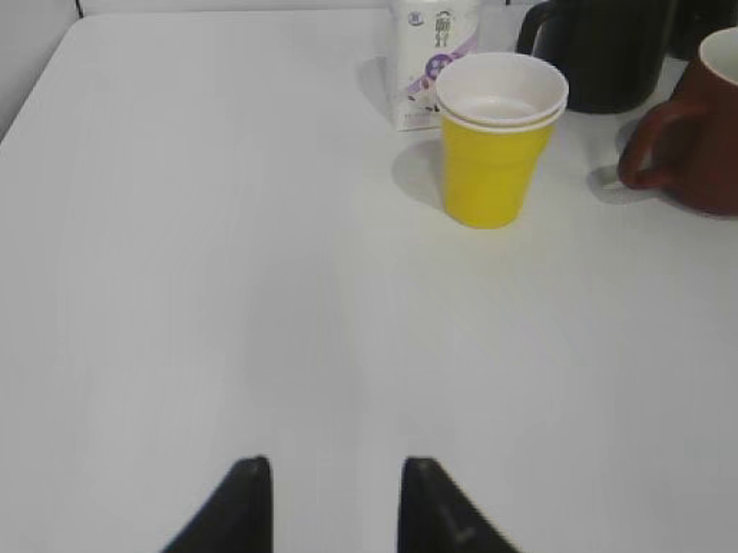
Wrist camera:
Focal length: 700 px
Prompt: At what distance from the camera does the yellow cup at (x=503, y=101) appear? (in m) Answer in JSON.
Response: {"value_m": 0.422}

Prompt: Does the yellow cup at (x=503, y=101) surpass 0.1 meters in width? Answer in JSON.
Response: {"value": false}

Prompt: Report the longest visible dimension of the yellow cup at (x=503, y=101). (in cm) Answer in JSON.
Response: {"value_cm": 10.1}

